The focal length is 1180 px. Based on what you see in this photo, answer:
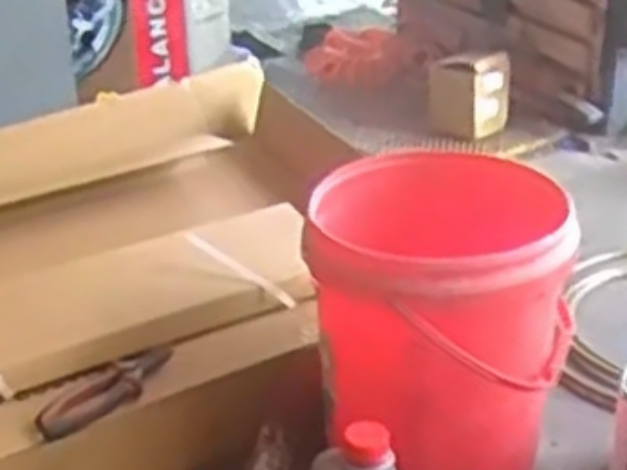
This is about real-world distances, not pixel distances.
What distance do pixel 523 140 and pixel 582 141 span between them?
11.3 centimetres

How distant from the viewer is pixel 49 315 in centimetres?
127.0

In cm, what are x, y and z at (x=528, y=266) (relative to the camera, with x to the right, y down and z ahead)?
(21.0, 3.1, 115.6)

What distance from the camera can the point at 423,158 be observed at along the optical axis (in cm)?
128.5

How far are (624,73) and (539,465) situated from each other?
3.351ft

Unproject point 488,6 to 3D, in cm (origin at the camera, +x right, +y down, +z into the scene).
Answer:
(33.8, -44.0, 229.5)

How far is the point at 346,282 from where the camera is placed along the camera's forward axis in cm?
115.0

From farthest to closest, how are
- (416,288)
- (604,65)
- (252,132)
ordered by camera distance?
(604,65)
(252,132)
(416,288)

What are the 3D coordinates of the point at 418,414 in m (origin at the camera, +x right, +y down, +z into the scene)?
(0.101, 0.173, 1.135)

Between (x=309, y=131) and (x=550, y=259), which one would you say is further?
(x=309, y=131)

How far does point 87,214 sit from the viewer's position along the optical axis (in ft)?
4.98

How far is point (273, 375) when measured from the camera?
4.311ft

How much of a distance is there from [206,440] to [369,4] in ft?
5.97

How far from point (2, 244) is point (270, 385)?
15.55 inches

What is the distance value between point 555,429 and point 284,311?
1.144ft

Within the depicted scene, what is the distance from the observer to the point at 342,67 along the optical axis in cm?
245.5

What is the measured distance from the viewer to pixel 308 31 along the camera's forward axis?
8.386 feet

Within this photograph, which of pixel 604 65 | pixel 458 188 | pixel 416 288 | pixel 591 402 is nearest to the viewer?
pixel 416 288

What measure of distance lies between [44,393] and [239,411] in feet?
0.71

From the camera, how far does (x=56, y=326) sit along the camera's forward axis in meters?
1.28

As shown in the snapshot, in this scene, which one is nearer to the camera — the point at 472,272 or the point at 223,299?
the point at 472,272

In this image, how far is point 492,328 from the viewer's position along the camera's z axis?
3.771 feet

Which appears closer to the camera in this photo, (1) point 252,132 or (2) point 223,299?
(2) point 223,299
